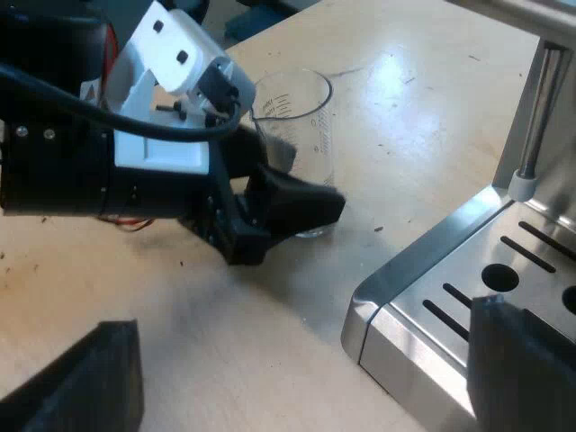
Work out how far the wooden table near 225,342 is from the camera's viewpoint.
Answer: 14.0 inches.
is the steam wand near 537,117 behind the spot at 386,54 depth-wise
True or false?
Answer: False.
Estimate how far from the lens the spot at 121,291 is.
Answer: 15.5 inches.
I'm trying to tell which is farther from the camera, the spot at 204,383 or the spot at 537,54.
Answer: The spot at 204,383.
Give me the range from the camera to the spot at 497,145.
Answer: 17.6 inches.
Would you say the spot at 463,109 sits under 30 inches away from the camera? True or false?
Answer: True.
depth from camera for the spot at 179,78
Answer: 10.2 inches.
